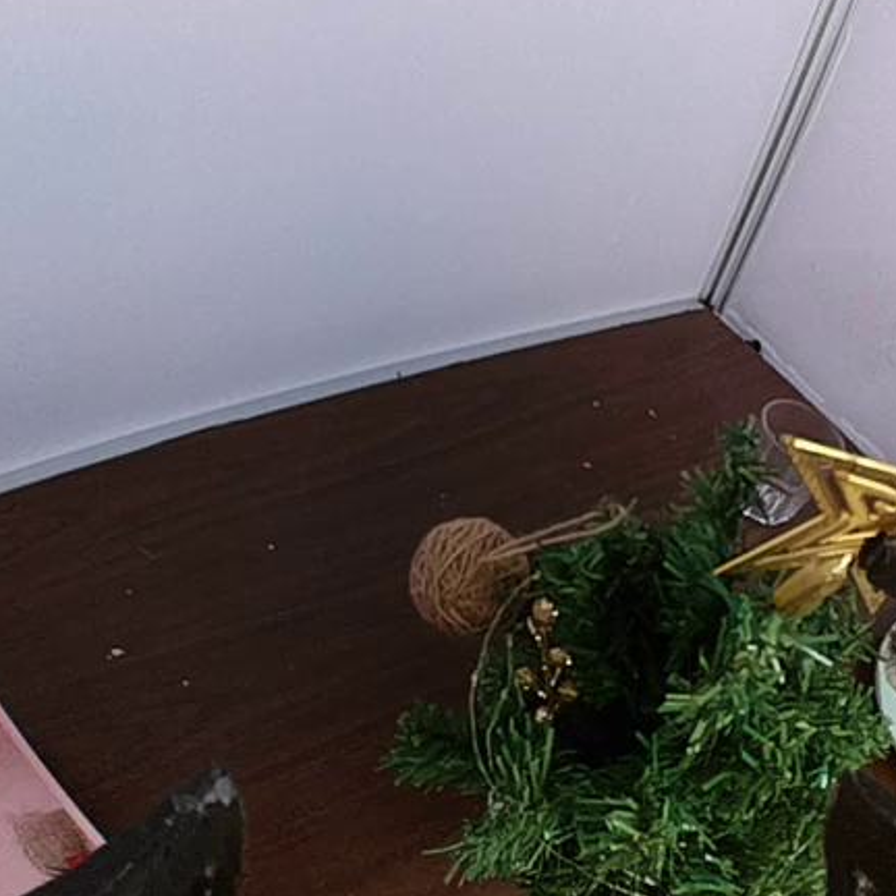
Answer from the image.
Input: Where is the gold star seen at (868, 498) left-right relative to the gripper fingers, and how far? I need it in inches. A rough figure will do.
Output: Right: 3 in
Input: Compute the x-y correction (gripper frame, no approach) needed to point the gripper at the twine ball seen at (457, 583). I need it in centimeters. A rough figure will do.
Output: Left: 3 cm, down: 8 cm
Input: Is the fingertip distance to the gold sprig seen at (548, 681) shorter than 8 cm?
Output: No
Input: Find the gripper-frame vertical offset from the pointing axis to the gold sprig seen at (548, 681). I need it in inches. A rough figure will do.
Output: Down: 3 in
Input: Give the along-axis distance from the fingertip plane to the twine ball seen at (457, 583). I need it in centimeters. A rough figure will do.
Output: About 18 cm
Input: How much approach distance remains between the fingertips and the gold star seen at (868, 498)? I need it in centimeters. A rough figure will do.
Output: About 7 cm
